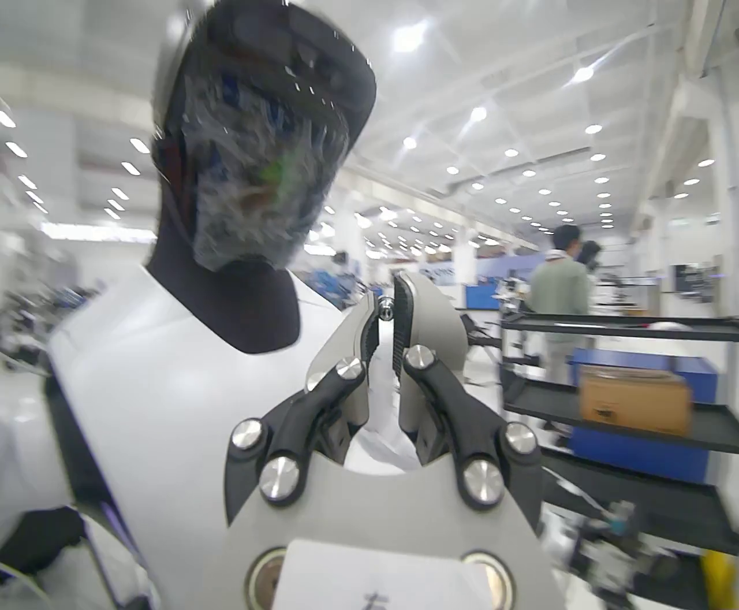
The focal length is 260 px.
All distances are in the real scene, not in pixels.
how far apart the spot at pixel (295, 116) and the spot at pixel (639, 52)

Approximately 4470 mm

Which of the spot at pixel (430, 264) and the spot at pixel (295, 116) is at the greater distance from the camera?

The spot at pixel (430, 264)

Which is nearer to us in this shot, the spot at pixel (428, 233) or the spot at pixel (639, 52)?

The spot at pixel (639, 52)

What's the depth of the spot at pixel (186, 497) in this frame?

Approximately 207 mm

